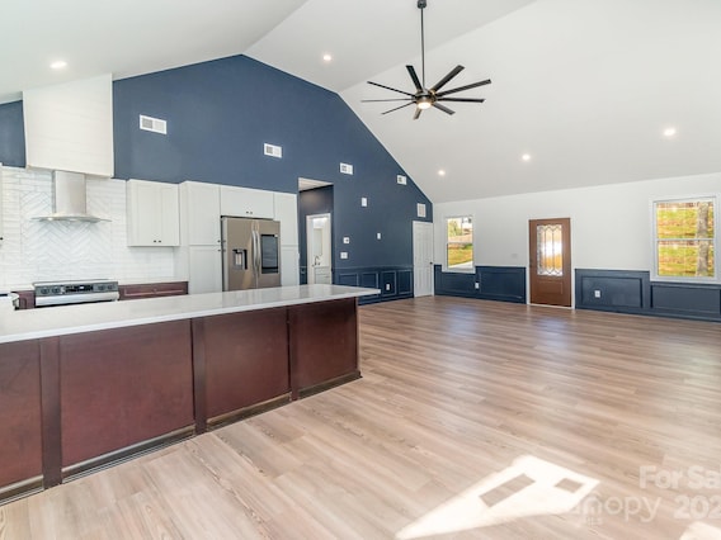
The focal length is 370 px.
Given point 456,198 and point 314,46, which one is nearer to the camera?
point 314,46

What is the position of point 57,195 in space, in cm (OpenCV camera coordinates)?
(-336, -82, 420)

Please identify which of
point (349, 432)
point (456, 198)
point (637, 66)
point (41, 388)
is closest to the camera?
point (41, 388)

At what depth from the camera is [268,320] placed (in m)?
2.94

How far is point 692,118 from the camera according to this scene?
541 centimetres

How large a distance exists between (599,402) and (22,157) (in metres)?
6.21

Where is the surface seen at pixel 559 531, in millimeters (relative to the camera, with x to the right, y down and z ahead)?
(853, 1126, 1599)

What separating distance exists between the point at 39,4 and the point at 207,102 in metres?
3.21

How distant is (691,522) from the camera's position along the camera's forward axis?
1.63m

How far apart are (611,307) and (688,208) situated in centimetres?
211

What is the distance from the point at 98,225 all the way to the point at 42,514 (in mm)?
3775

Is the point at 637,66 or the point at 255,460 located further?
the point at 637,66

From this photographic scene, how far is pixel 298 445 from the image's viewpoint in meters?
2.40

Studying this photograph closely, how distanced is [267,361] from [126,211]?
10.9 feet

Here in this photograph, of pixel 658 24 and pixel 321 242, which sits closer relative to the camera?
pixel 658 24

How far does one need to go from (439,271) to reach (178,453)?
8400mm

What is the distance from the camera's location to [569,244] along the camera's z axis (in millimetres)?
7699

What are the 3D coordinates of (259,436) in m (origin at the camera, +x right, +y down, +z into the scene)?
(-0.68, 1.12, 2.52)

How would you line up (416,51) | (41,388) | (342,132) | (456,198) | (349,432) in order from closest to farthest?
(41,388), (349,432), (416,51), (342,132), (456,198)

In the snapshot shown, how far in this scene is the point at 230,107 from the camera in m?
5.99

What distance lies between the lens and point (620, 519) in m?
1.66

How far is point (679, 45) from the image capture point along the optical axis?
4.56 metres

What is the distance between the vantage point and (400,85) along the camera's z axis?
683cm
